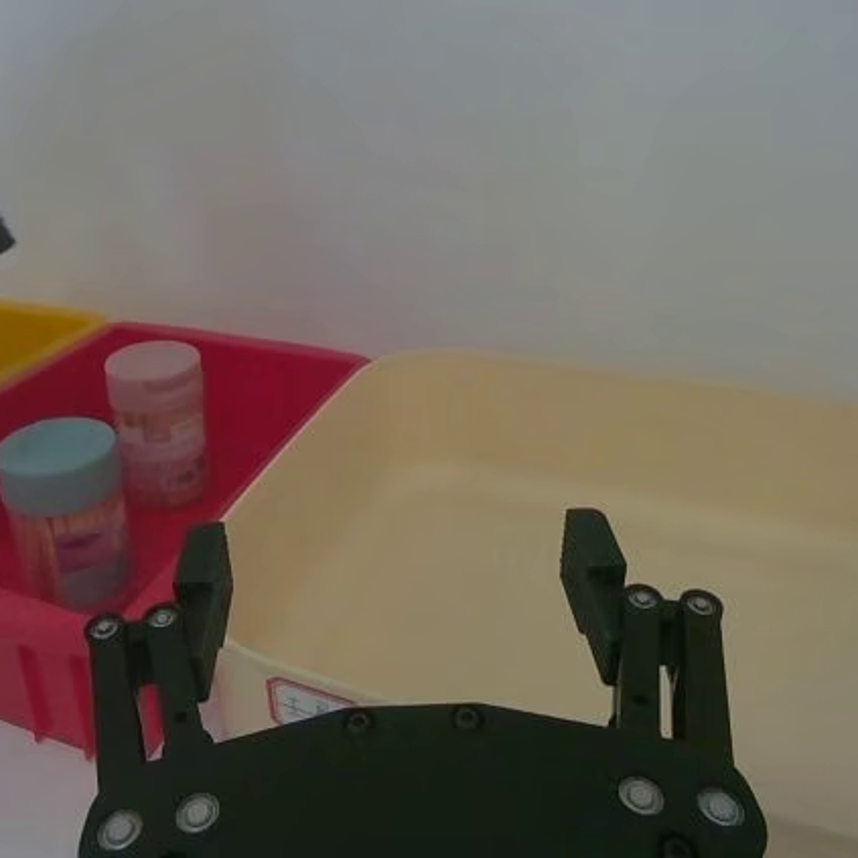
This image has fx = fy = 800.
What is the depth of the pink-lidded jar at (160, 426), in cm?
42.5
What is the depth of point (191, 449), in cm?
42.3
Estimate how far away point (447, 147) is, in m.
0.462
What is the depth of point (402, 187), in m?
0.480
